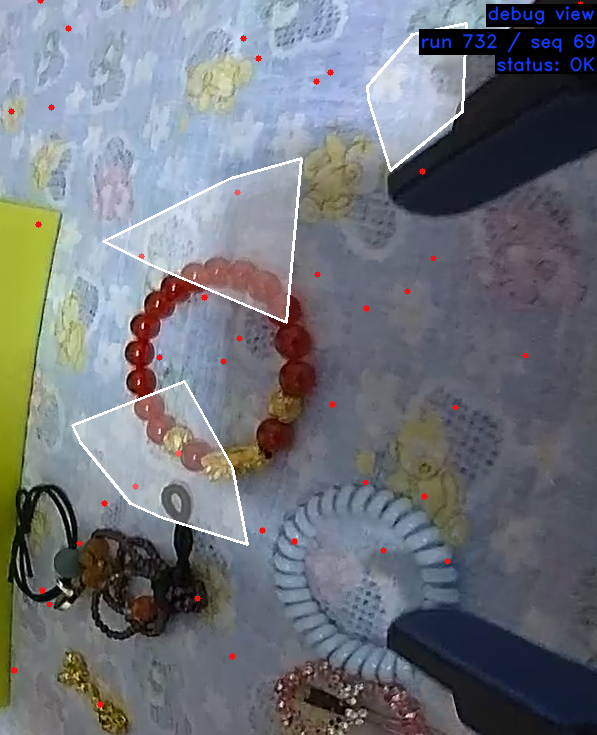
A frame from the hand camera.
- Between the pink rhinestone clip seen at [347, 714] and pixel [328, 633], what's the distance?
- 0.025 m
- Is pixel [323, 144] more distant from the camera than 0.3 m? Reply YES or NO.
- NO
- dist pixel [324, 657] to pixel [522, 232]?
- 0.124 m
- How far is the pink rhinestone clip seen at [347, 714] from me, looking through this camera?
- 0.147 m
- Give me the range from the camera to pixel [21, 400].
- 0.247 m
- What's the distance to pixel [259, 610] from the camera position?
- 0.176 m
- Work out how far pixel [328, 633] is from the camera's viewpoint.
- 0.156 m
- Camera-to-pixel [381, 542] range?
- 0.153 m
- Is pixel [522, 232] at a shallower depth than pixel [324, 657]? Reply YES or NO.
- YES
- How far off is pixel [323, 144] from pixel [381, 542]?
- 0.111 m
